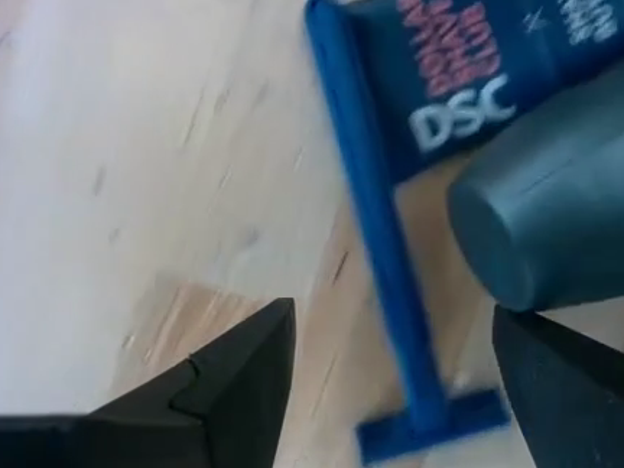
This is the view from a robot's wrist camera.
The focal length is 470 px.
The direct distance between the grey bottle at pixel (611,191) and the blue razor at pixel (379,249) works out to 0.049m.
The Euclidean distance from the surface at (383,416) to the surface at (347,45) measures 0.094m.
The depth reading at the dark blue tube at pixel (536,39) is 0.098m.
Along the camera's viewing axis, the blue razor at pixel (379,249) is 0.108m out.
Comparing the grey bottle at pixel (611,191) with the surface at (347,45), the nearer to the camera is the grey bottle at pixel (611,191).
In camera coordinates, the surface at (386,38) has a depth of 0.108m.
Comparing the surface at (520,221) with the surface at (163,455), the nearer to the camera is the surface at (163,455).
